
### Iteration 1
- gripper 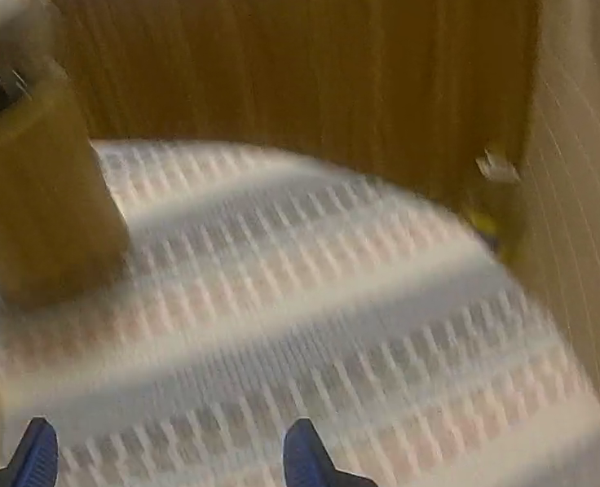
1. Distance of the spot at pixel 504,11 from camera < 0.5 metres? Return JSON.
{"estimate": false}
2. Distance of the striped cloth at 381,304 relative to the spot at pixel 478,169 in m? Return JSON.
{"estimate_m": 0.919}
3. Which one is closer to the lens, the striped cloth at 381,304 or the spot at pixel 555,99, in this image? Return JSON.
{"estimate": "striped cloth at 381,304"}

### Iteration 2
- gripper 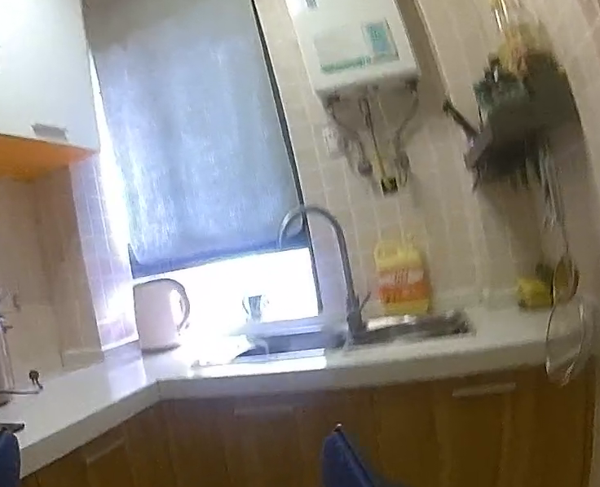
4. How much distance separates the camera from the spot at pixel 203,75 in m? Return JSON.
{"estimate_m": 1.708}
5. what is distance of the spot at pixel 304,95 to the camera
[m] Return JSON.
{"estimate_m": 1.632}
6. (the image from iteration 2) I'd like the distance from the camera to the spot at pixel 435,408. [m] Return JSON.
{"estimate_m": 0.997}
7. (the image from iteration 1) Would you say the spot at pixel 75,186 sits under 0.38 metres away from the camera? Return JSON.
{"estimate": true}
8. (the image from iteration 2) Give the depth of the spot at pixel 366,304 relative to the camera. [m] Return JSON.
{"estimate_m": 1.569}
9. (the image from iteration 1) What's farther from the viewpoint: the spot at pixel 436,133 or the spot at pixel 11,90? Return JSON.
{"estimate": "spot at pixel 436,133"}
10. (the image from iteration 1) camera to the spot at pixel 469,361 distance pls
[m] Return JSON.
{"estimate_m": 0.238}
